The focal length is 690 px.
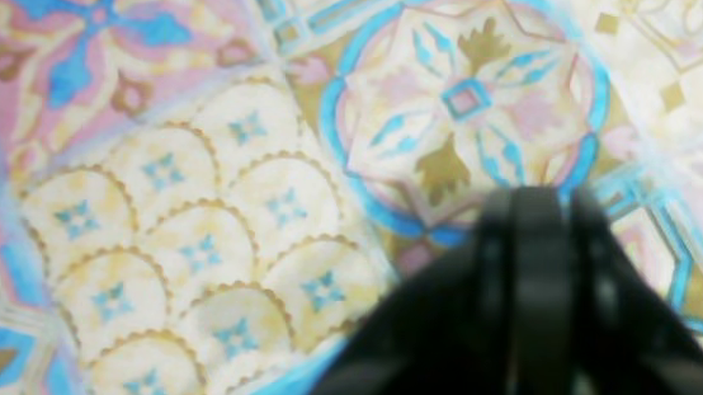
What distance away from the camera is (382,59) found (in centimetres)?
23.4

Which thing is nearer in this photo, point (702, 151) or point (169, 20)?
point (702, 151)

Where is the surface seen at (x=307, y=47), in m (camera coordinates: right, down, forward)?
(-0.012, -0.048, 0.242)

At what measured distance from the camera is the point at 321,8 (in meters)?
0.24

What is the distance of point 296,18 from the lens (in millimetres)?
246

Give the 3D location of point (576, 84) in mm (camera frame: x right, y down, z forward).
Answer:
(71, -36, 214)

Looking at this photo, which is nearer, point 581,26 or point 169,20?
point 581,26

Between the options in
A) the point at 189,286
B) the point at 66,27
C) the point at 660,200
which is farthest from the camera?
the point at 66,27

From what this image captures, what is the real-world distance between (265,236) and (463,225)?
2.37 inches

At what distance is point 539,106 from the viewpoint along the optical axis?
21.4 centimetres

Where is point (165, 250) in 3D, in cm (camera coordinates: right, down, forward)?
(-5.3, 1.7, 23.0)

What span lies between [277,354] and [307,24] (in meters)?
0.11

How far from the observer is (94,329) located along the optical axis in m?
0.23

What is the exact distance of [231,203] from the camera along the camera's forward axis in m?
0.23

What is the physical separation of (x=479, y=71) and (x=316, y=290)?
8.5cm

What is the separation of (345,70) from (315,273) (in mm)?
67

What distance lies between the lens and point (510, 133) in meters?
0.21

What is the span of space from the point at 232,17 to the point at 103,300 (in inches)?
3.87

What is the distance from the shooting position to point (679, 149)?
198mm

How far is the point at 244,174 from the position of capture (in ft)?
0.76

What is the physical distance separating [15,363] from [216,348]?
58mm

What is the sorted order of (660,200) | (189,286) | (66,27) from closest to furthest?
1. (660,200)
2. (189,286)
3. (66,27)
